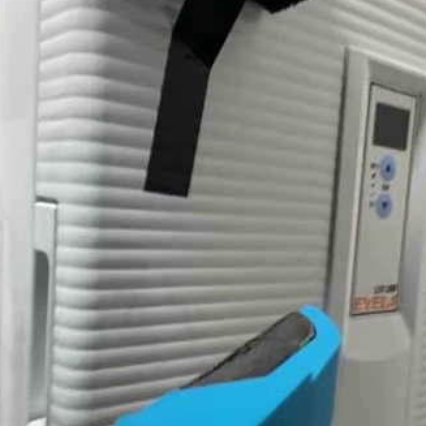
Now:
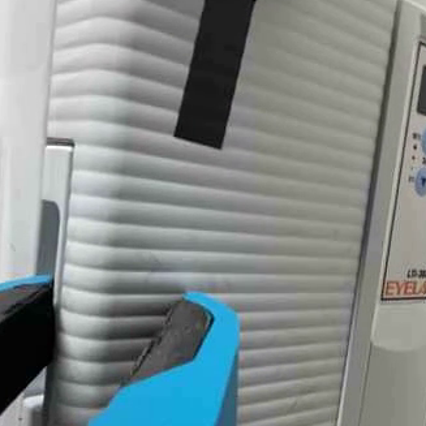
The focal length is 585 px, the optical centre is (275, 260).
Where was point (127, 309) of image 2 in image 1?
[110, 342]
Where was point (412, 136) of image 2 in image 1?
[370, 166]
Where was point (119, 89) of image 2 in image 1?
[93, 155]
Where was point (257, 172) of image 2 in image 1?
[222, 213]
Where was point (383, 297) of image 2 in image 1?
[352, 313]
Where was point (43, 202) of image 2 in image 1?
[35, 251]
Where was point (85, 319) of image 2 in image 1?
[74, 353]
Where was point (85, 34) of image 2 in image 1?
[62, 110]
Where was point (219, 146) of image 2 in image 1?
[185, 195]
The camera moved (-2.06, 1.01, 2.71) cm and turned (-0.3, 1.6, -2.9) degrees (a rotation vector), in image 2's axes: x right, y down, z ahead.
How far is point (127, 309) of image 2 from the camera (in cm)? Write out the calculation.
In image 1: (110, 342)
Lens distortion: small
Without the rotation = (110, 342) rotated by (0.3, -1.6, 2.9) degrees = (88, 331)
Shift in x = 88 - 127 = -39 px
Pixels from centre = 88 - 275 = -187 px
Depth = (focal length * move right - pixels from centre * move ahead) / shift = (585 * (-2.06) - (-187) * 2.71) / (-39) = (-1205.1 - (-506.77)) / (-39) = -698.33 / (-39) = 17.9 cm
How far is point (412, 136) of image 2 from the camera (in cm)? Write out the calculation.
In image 1: (370, 166)
Lens distortion: small
Without the rotation = (370, 166) rotated by (0.3, -1.6, 2.9) degrees = (358, 168)
Shift in x = 358 - 412 = -54 px
Pixels from centre = 358 - 275 = 83 px
Depth = (focal length * move right - pixels from centre * move ahead) / shift = (585 * (-2.06) - 83 * 2.71) / (-54) = (-1205.1 - 224.93) / (-54) = -1430.03 / (-54) = 26.5 cm
